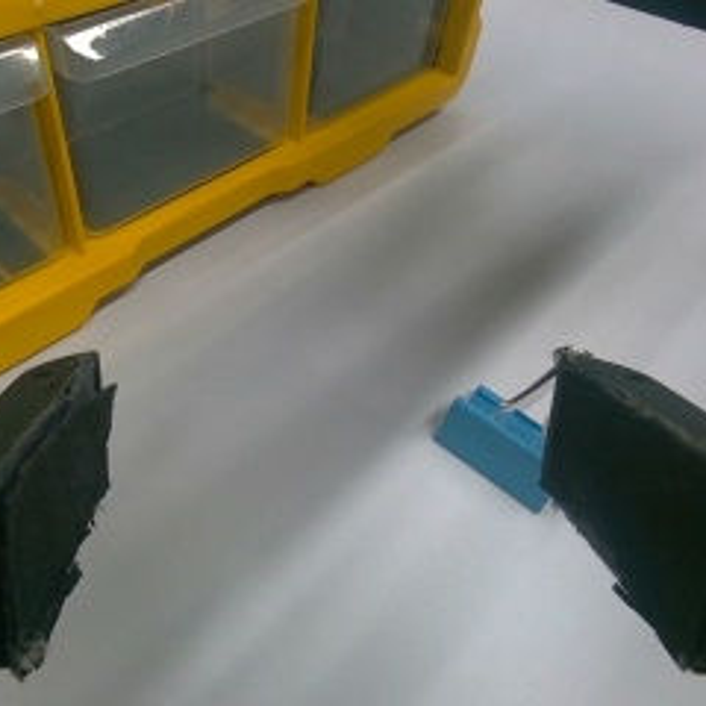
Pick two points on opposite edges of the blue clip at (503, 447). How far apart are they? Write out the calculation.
Actual size ≈ 2.4 cm
Edge pixels: (483, 476), (525, 419)
Size in the image = sqrt((525 - 483)^2 + (476 - 419)^2) = 71 px
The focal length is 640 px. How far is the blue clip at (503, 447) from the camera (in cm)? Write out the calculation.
Distance from the camera = focal length * actual size / size in the image = 640 * 2.4 / 71 = 21.6 cm
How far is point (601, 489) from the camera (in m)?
0.085
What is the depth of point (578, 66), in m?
0.431
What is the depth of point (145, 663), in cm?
17.1
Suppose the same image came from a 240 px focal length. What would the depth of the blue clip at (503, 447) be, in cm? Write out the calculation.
Distance from the camera = focal length * actual size / size in the image = 240 * 2.4 / 71 = 8.1 cm
